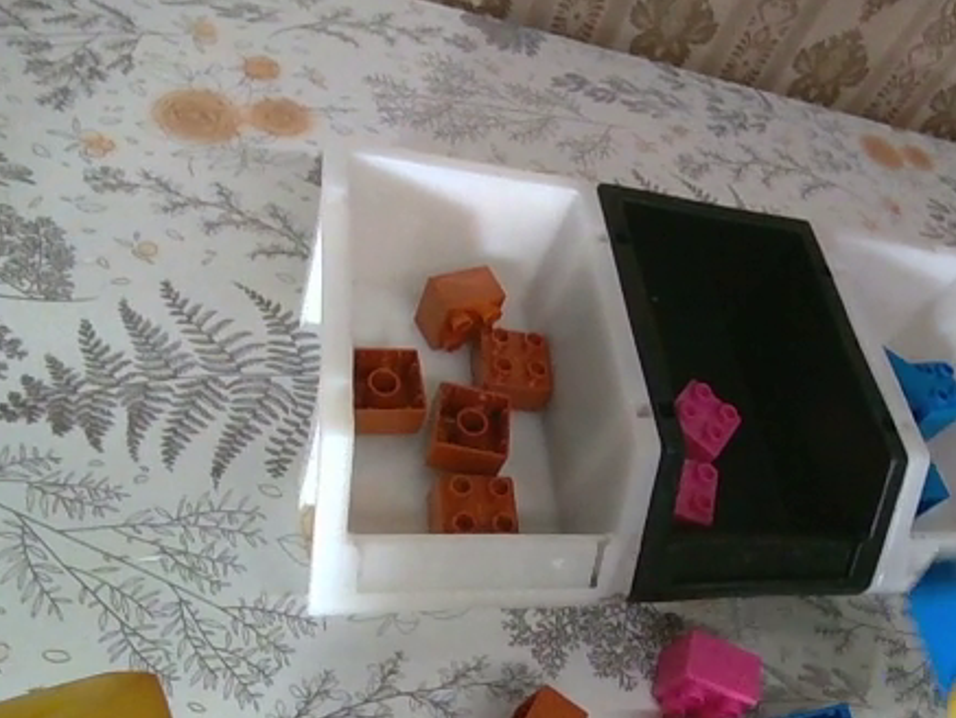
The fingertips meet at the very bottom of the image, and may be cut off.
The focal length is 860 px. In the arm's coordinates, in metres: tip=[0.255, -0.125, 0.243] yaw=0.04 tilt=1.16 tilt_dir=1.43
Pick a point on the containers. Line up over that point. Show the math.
Containers: at (464, 565)
Spot straight below the gripper: below the picture
Error right in the picture ≈ 0.028 m
Error up in the picture ≈ 0.110 m
Picture right, in the arm's axes = (cos(yaw), sin(yaw)) = (cos(0.04), sin(0.04)) = (0.999, 0.040)
Picture up, in the arm's axes = (-sin(yaw), cos(yaw)) = (-0.040, 0.999)
Move = error right × picture right + error up × picture up = 0.028 × (0.999, 0.040) + 0.110 × (-0.040, 0.999) = (0.024, 0.111) m
Target = tip + move = (0.255, -0.125) + (0.024, 0.111) = (0.279, -0.014) m
Length of the move = √(0.024² + 0.111²) = 0.114 m
Lined up to begin with (within 0.02 m)? 0.114 ≥ 0.02, so no
